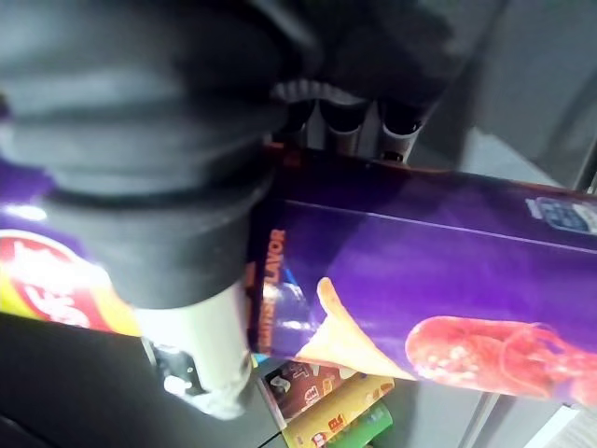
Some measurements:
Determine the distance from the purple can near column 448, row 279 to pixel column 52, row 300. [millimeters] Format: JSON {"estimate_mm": 121}
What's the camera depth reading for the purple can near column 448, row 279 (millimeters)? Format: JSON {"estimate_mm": 79}
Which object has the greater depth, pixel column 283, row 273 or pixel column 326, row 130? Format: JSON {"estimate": "pixel column 326, row 130"}
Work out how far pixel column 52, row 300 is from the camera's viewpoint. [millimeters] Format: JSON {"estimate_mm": 89}
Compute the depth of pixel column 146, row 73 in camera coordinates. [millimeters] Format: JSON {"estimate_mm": 40}
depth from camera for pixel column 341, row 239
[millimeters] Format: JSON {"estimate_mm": 81}
